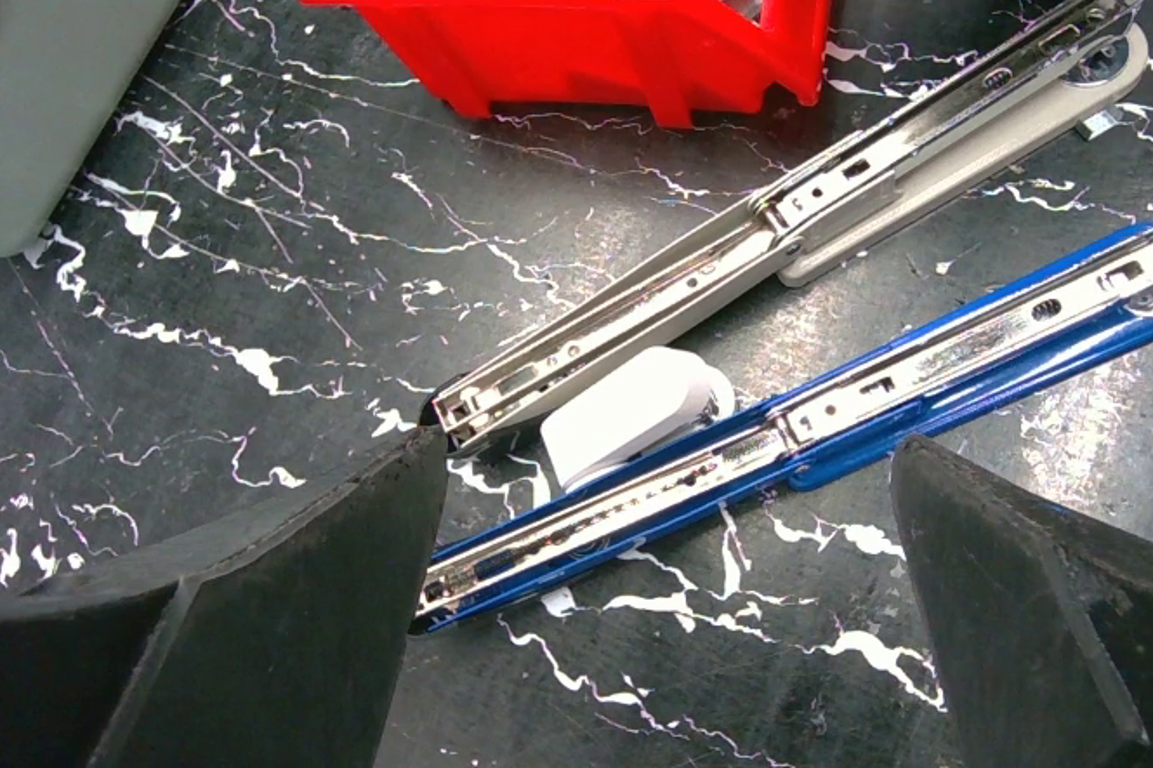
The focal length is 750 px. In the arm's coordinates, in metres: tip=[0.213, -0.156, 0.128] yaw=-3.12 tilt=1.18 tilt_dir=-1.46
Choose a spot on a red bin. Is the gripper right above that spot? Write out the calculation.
Red bin: pixel (504, 37)
Going straight down, the gripper lands at: (731, 498)
Gap right in the image ≈ -0.075 m
Gap up in the image ≈ 0.162 m
Image right, in the arm's axes = (cos(yaw), sin(yaw)) = (cos(-3.12), sin(-3.12)) = (-1.000, -0.022)
Image up, in the arm's axes = (-sin(yaw), cos(yaw)) = (0.022, -1.000)
Move = gap right × image right + gap up × image up = -0.075 × (-1.000, -0.022) + 0.162 × (0.022, -1.000) = (0.079, -0.160) m
Goal = tip + move = (0.213, -0.156) + (0.079, -0.160) = (0.292, -0.316) m
Distance to move = √(0.079² + (-0.160)²) = 0.178 m
Lined up (within 0.02 m)? 0.178 ≥ 0.02, so no
